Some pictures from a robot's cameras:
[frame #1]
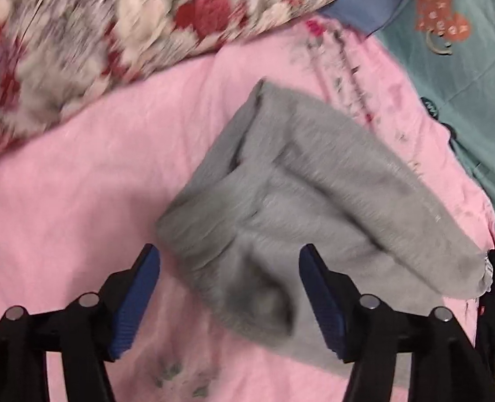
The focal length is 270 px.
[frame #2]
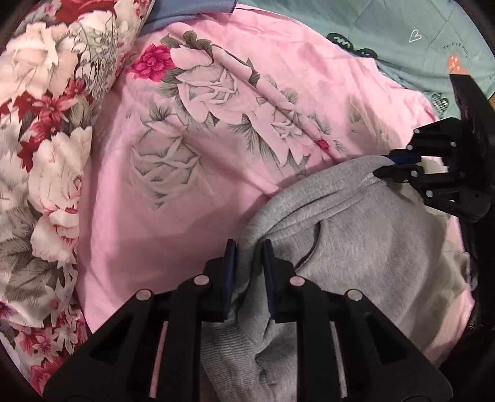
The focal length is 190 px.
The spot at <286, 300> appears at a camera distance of 69 millimetres.
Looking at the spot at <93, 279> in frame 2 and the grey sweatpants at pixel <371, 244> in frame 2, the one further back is the grey sweatpants at pixel <371, 244> in frame 2.
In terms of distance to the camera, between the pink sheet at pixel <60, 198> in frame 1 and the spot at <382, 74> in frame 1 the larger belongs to the spot at <382, 74> in frame 1.
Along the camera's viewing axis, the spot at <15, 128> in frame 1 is 132 millimetres out.
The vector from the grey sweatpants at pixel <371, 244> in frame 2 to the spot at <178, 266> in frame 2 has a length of 171 millimetres.
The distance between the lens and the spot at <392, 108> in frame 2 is 264 millimetres.
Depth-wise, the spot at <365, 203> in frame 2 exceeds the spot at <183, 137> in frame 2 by 26 millimetres.
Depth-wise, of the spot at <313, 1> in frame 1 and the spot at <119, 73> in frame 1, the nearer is the spot at <119, 73> in frame 1.
